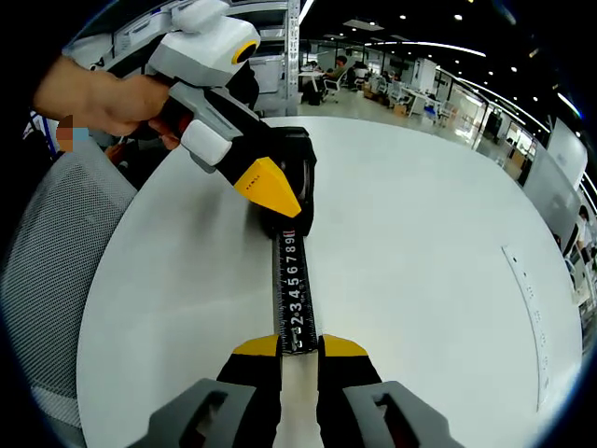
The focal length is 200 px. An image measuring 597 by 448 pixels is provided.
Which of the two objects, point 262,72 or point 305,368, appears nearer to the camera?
point 305,368

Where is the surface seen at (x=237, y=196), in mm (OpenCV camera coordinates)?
(-78, -53, 233)

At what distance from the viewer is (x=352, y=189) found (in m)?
0.243

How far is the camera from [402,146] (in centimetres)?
36.7

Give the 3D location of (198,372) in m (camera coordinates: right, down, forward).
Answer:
(-0.076, 0.099, 0.107)

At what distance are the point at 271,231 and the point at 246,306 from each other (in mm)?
71

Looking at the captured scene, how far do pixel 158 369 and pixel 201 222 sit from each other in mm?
160

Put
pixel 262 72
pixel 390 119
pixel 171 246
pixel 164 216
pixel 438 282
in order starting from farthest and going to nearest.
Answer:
1. pixel 390 119
2. pixel 262 72
3. pixel 164 216
4. pixel 171 246
5. pixel 438 282

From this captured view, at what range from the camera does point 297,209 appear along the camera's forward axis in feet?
0.494

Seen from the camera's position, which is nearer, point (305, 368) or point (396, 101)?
point (305, 368)

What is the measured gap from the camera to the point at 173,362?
0.109 meters

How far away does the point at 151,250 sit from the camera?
17.6 cm

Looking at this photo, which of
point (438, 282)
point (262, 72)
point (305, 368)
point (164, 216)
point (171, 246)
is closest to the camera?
point (305, 368)

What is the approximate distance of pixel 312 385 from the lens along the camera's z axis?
0.354ft

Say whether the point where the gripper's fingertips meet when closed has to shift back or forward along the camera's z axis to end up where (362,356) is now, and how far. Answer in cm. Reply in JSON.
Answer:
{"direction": "back", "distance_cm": 4.8}

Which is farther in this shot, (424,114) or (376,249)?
(424,114)

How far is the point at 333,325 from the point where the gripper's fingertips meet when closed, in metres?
0.025

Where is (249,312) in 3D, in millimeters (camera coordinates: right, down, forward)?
(-39, 57, 143)

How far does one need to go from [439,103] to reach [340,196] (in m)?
5.224

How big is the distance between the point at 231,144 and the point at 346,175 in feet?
0.611

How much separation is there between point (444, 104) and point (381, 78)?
1.670 m

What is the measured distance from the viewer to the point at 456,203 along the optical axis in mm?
241

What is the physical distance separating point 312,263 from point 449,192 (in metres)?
0.277

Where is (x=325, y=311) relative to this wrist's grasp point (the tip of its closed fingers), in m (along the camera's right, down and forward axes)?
(0.015, -0.006, 0.019)

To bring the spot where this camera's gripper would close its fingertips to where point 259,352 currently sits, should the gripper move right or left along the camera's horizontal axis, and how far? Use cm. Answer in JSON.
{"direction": "left", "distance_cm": 2.3}

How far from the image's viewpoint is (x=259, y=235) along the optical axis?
0.631ft

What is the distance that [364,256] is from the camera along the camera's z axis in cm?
17.8
